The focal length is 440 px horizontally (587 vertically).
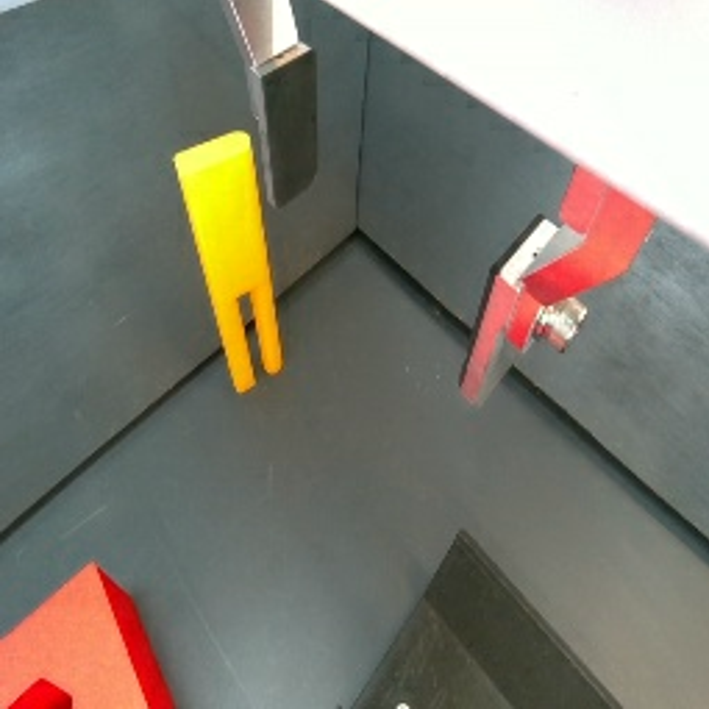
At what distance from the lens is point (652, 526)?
291 mm

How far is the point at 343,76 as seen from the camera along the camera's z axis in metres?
0.396

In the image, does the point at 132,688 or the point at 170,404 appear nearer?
the point at 132,688

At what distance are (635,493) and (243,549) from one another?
26.9 cm

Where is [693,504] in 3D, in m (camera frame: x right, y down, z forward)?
(0.218, 0.073, 0.281)

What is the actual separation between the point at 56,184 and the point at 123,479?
0.155 m

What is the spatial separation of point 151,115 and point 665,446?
396mm

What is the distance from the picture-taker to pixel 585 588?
272 millimetres

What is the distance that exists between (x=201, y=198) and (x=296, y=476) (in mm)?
152

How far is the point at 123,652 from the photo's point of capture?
0.206 metres

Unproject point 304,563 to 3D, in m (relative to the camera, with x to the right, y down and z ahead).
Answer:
(-0.032, 0.100, 0.277)

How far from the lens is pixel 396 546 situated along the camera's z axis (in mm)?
282

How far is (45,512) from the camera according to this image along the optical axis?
28.8cm

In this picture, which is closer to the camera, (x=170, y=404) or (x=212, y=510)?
(x=212, y=510)

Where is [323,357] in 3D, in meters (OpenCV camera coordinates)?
(-0.025, 0.002, 0.352)

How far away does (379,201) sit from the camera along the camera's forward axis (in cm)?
40.1

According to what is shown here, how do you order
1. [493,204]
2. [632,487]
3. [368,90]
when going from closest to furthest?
[632,487] → [493,204] → [368,90]

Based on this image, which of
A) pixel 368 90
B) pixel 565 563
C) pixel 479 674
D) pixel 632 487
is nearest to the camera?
pixel 479 674

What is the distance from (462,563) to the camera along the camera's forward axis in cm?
24.9

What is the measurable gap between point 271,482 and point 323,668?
0.096 m

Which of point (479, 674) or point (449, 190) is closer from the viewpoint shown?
point (479, 674)

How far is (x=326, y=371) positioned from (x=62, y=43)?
0.807 ft

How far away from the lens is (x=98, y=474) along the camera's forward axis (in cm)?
30.1
